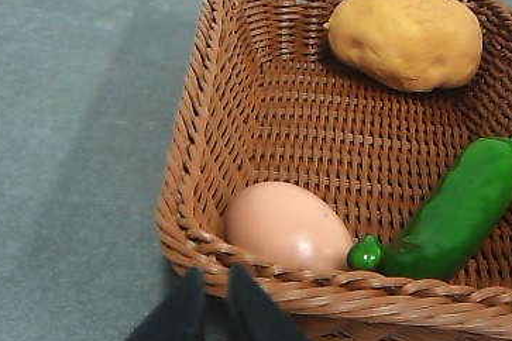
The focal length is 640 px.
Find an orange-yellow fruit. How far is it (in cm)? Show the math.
Position in the image: (404, 37)
Edges: (340, 2), (476, 70)
Size in pixels = √((476 − 340)² + (70 − 2)²) = 152 px
Real size ≈ 9.1 cm
Depth = focal length × real size ÷ size in pixels = 640 × 9.1 ÷ 152 = 38.3 cm
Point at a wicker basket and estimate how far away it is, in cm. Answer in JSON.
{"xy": [220, 117], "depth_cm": 30.1}
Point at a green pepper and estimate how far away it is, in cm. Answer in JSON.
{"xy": [453, 207], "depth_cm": 27.5}
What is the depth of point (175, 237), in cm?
21.0
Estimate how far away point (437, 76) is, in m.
0.384
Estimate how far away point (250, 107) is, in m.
0.372
